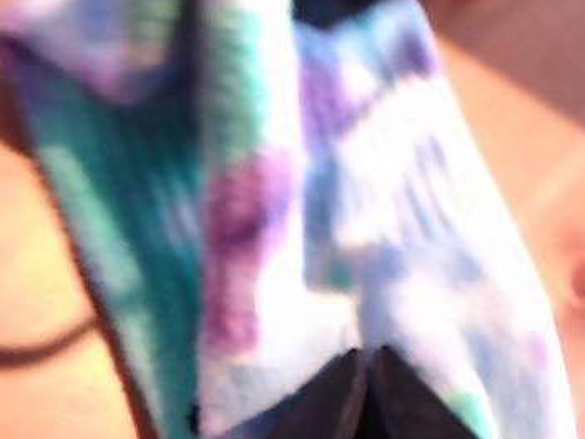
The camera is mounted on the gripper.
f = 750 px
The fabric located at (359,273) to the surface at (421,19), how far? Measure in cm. They're about 6.0 cm apart.
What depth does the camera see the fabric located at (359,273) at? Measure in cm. It's 13.8 cm away.
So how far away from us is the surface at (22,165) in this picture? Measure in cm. That's 14.2 cm.
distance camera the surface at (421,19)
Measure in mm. Roughly 161 mm from the viewpoint.
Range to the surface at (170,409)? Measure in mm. Approximately 135 mm.
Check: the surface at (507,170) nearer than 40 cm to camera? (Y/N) Y
